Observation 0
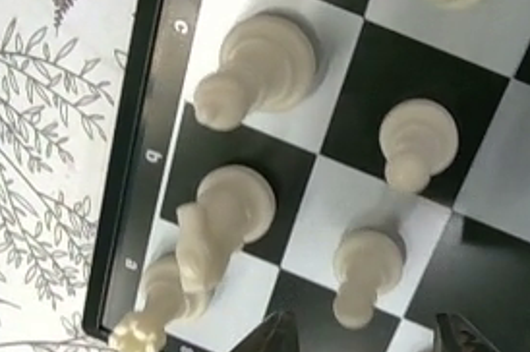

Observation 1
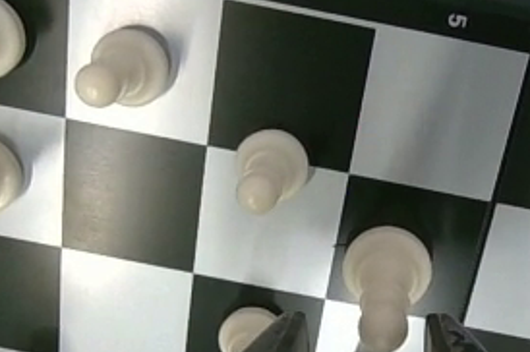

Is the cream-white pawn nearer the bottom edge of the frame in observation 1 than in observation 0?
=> yes
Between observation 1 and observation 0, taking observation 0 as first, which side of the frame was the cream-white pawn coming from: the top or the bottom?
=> the top
